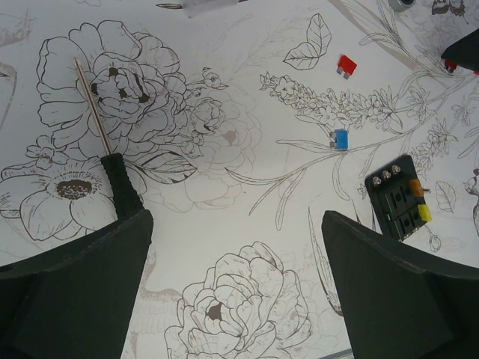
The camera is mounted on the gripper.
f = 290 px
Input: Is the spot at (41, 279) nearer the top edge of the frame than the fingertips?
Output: no
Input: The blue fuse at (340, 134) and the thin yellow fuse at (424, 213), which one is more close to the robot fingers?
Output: blue fuse
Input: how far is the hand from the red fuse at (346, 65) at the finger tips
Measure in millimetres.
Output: 232
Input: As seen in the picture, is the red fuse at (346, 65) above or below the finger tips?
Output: above
